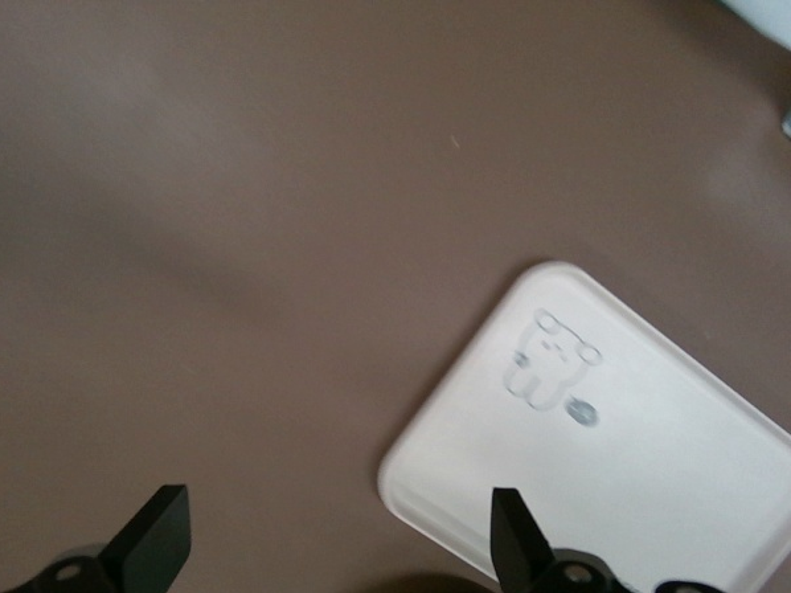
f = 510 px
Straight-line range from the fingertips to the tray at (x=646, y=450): 313 mm.
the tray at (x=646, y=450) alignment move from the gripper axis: Right 218 mm, down 54 mm.
